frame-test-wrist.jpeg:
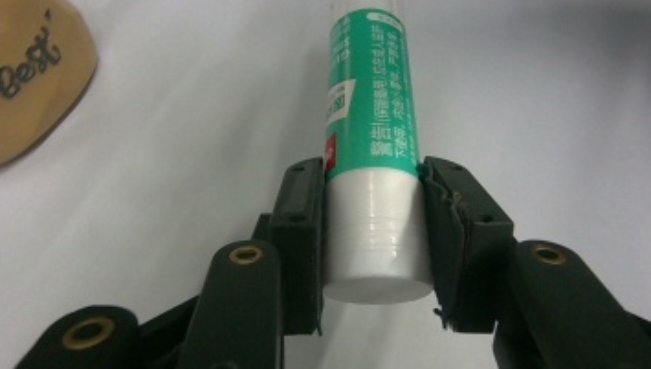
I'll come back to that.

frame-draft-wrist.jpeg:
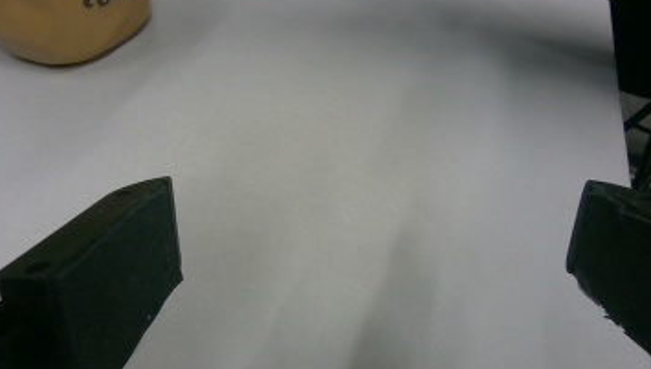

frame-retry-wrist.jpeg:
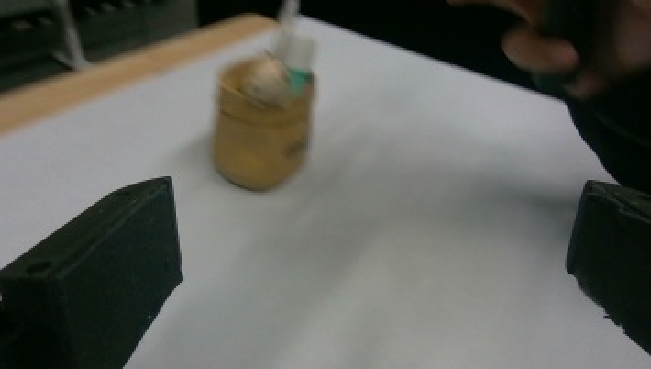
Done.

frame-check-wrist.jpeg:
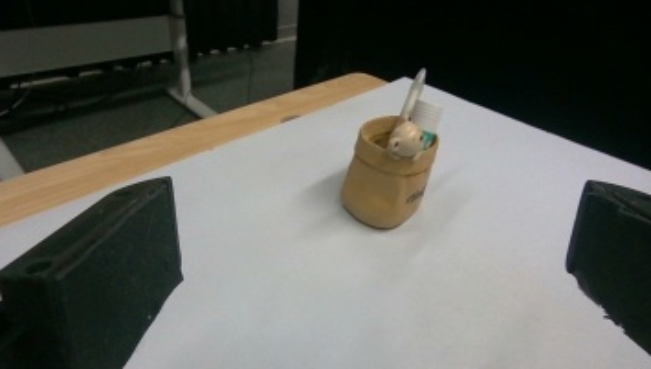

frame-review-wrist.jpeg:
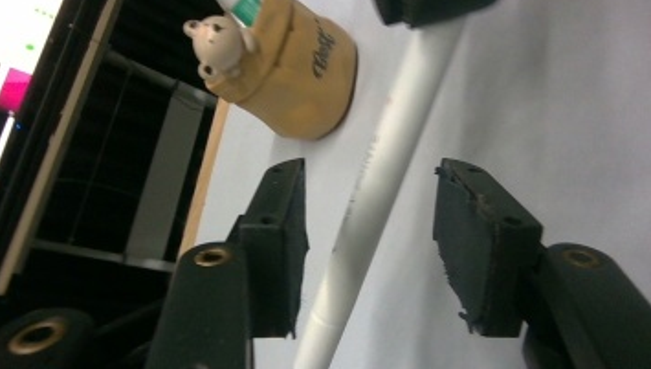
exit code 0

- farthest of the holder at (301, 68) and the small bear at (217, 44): The holder
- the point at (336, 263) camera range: 12.0 centimetres
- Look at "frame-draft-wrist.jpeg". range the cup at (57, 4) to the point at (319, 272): 16.4 centimetres
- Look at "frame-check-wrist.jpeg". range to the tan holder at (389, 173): 33.2 centimetres
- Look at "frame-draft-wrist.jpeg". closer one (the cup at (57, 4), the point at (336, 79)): The cup at (57, 4)
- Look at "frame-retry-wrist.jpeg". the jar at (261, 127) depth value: 28.0 centimetres
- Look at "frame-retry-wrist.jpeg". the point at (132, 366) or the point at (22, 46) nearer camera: The point at (132, 366)
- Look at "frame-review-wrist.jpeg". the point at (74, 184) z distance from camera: 154.6 centimetres
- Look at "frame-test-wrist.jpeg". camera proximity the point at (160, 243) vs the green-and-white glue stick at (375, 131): The green-and-white glue stick at (375, 131)
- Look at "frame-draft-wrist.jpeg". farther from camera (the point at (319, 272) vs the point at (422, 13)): The point at (422, 13)
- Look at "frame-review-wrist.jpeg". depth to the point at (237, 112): 42.0 centimetres
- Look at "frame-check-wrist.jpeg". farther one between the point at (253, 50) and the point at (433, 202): The point at (253, 50)
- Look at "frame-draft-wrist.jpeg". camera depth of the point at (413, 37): 26.8 centimetres
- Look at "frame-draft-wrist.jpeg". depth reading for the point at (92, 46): 19.8 centimetres
